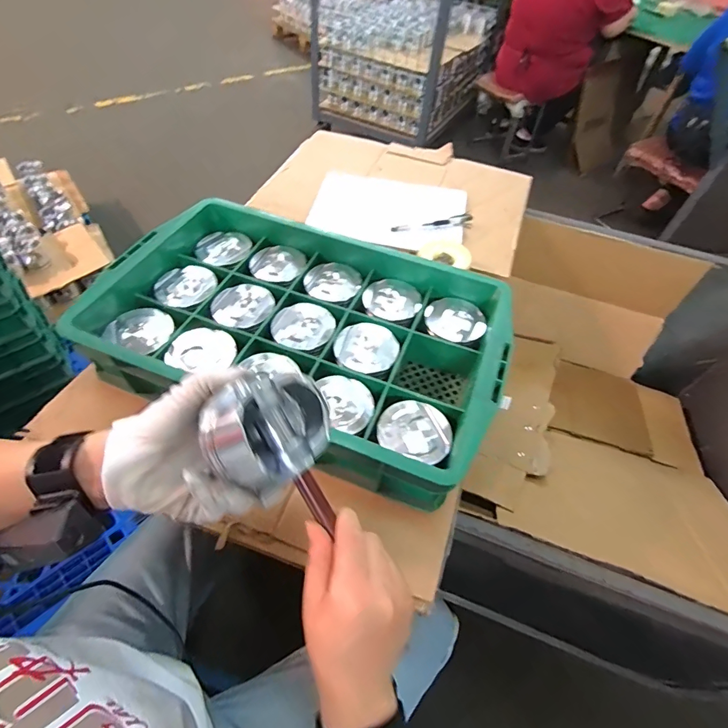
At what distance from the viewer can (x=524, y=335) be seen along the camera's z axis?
103.3cm

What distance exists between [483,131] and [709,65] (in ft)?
3.59

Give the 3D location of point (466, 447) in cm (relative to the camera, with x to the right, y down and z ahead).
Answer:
(10.4, 8.5, 42.0)

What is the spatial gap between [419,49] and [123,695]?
2.57 m

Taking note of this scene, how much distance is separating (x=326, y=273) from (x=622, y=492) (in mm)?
643

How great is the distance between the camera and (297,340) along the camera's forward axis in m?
0.54

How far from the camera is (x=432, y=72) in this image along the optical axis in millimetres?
1999

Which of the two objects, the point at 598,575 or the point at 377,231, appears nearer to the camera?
the point at 598,575

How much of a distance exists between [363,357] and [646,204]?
6.946 feet

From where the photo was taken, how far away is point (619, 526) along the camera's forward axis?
0.66 m

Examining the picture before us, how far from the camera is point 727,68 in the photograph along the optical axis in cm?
118.9

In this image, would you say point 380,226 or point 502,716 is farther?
point 502,716

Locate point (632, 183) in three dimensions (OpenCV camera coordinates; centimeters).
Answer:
(131.9, -88.3, 202.0)

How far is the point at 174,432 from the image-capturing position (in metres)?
0.31

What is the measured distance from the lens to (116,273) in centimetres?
54.6

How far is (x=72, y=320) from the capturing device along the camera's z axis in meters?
0.50

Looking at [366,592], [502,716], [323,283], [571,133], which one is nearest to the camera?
[366,592]

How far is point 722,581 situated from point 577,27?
212.6cm

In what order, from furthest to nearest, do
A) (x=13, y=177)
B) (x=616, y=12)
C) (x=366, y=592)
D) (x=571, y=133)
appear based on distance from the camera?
1. (x=571, y=133)
2. (x=616, y=12)
3. (x=13, y=177)
4. (x=366, y=592)

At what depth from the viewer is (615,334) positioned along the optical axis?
0.95 metres

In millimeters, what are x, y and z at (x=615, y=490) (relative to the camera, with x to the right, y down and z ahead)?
(451, 227, 738)

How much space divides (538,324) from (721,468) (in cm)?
46.9

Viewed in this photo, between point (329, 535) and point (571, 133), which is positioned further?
point (571, 133)
